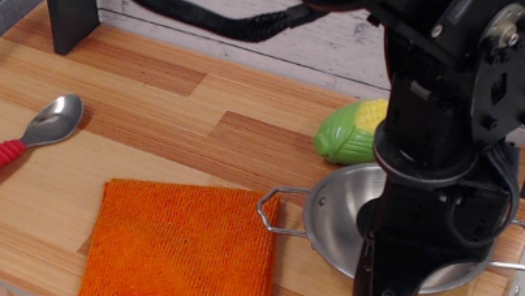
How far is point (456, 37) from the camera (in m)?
0.24
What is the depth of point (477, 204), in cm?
30.5
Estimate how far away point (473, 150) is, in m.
0.29
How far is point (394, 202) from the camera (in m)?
0.32
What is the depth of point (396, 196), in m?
0.32
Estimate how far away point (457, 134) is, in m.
0.29
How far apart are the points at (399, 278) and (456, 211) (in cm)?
3.5
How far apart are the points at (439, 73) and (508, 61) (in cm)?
3.0
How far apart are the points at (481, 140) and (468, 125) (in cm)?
1.3
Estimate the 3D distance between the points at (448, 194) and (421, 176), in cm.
1.8
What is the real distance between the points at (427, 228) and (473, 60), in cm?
9.1
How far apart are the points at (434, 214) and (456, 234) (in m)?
0.01
